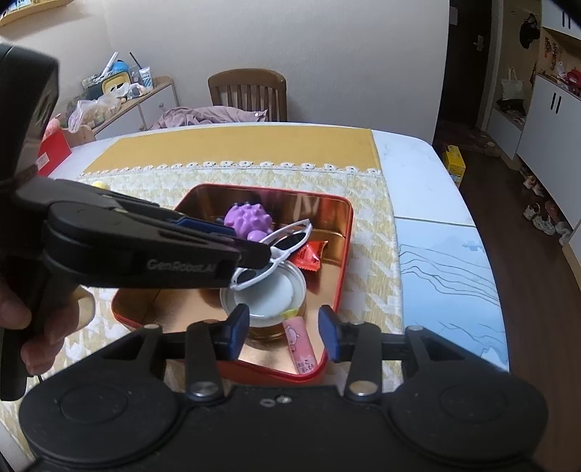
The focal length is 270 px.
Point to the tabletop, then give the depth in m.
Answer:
[410,163], 0.415 m

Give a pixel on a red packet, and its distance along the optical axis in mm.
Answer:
(309, 256), 256 mm

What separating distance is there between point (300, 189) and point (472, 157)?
222.7 cm

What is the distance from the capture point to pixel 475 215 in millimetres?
1335

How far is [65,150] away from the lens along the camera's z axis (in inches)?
24.85

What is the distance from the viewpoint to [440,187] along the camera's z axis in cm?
37.0

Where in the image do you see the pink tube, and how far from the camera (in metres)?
(299, 344), 0.191 metres

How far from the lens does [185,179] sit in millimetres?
423

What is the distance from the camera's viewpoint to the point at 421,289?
0.835 ft

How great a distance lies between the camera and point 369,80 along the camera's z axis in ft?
3.150

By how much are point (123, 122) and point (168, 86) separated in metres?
0.375

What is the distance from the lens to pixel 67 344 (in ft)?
0.741

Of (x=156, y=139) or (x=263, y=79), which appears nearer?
(x=156, y=139)

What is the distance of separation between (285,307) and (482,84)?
3.084 m

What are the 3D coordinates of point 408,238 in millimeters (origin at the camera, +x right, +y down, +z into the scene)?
(149, -11, 303)

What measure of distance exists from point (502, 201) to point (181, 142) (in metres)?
1.966

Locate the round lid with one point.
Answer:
(263, 292)

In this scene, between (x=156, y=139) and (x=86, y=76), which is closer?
(x=156, y=139)

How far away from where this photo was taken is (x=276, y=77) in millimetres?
863

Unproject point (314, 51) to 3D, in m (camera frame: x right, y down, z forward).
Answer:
(0.123, -0.818, 0.909)

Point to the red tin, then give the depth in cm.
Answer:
[328,286], 26.1 cm

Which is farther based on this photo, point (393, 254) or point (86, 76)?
point (86, 76)
